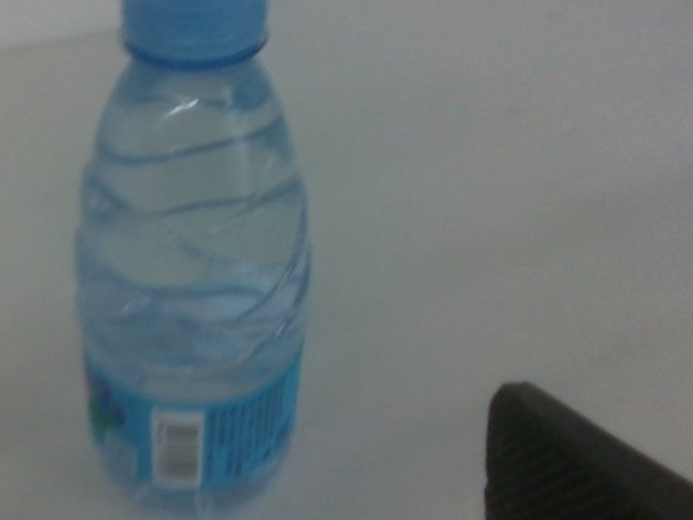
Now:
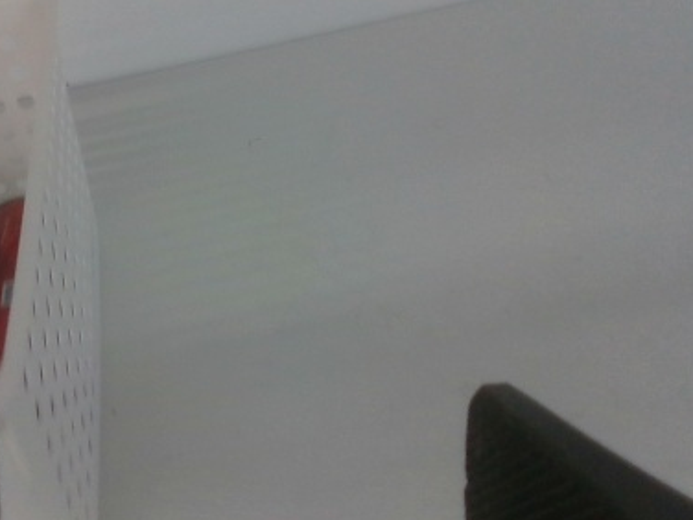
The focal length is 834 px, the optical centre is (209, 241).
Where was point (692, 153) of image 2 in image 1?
[334, 240]
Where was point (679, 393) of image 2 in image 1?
out of view
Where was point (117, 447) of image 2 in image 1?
out of view
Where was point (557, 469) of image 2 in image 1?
on the gripper
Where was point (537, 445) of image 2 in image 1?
on the gripper
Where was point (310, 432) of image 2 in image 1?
out of view
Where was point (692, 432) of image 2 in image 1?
out of view
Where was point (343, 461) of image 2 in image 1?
out of view
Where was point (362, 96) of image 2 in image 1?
out of view
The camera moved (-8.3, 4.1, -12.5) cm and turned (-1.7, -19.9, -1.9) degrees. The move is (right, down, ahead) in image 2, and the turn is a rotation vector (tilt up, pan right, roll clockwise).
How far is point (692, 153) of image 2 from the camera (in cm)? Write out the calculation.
Match in image 1: (334, 240)
Lens distortion: small
Corrected for the turn = (334, 240) rotated by (1.7, 19.9, 1.9) degrees = (661, 223)
Parallax in y = 223 − 153 = 70 px
Pixels from centre = 223 − 241 = -18 px
Depth = (focal length × move down − pixels from centre × move ahead) / parallax = (834 × 4.1 − (-18) × (-12.5)) / 70 = (3419.4 − 225) / 70 = 3194.4 / 70 = 45.6 cm
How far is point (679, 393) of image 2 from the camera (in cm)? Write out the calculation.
Match in image 1: out of view, so can't triangulate
Depth ≈ 34.3 cm
